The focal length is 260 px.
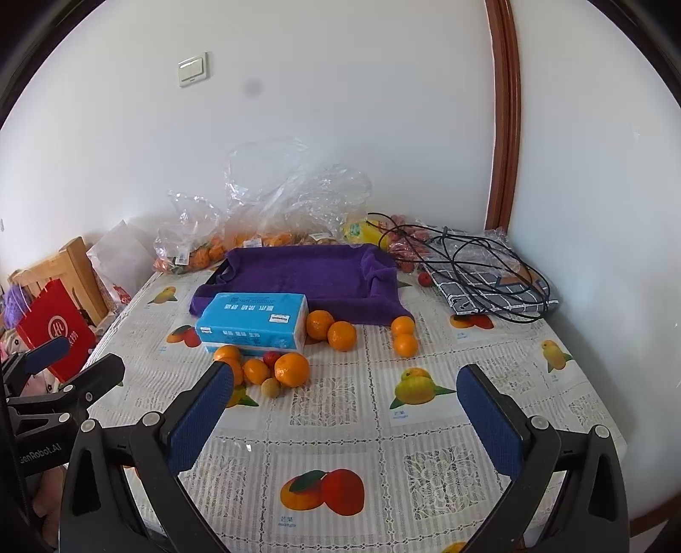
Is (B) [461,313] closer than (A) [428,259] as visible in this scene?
Yes

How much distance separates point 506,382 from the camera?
0.29 meters

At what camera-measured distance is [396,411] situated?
277 millimetres

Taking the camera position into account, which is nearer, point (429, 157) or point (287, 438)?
point (287, 438)

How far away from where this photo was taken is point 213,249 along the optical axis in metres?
0.60

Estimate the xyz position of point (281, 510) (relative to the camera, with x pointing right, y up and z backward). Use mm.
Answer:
(-62, -215, -181)

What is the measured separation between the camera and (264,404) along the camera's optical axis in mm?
288

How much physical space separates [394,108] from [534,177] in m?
0.38

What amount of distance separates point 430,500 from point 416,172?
0.68 meters

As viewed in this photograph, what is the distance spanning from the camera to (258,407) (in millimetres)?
284

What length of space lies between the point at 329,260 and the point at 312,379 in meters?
0.31

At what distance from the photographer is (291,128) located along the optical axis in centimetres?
54.1

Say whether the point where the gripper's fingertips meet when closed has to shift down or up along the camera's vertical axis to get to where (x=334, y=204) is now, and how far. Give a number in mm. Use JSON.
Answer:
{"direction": "up", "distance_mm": 193}

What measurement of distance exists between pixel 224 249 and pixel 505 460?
0.69m

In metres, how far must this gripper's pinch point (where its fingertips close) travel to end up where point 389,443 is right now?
0.18

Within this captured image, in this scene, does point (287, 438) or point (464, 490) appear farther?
point (287, 438)

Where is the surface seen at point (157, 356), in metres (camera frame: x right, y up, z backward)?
(-0.317, -0.112, -0.347)

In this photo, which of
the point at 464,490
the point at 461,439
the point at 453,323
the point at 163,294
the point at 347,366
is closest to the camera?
the point at 464,490

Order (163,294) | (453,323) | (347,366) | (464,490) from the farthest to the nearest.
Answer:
1. (163,294)
2. (453,323)
3. (347,366)
4. (464,490)

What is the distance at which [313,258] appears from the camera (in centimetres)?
58.5

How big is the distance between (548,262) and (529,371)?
329 mm

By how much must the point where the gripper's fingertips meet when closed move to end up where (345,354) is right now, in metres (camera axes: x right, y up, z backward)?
(-0.002, -0.056, -0.233)

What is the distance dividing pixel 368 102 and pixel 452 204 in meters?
0.36

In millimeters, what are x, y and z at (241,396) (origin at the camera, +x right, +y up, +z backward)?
(-134, -137, -297)

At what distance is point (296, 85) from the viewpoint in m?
0.48

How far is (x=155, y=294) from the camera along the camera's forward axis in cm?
50.0

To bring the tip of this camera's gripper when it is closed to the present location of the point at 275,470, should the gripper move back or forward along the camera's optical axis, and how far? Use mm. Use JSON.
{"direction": "forward", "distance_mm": 89}
